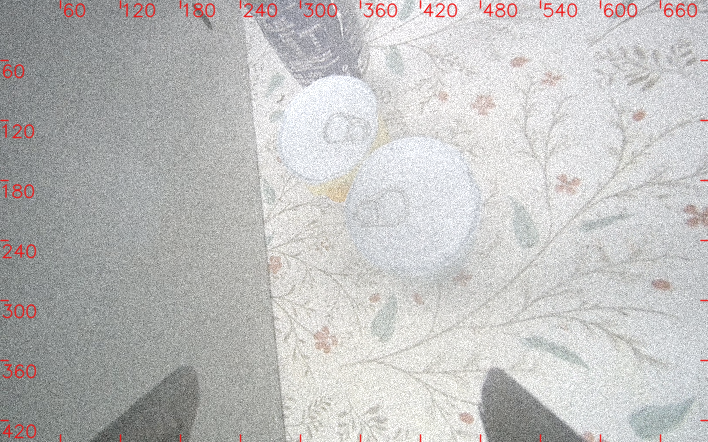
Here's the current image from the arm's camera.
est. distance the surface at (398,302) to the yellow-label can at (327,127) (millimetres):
127
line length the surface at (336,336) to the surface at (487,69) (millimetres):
228
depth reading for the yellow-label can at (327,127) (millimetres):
199
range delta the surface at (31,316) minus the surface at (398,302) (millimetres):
-110
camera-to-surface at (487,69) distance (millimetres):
235
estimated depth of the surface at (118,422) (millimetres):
67
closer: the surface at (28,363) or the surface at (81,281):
surface at (28,363)
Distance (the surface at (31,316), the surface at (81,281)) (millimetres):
20
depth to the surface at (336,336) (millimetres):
222
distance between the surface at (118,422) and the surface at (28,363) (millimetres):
70
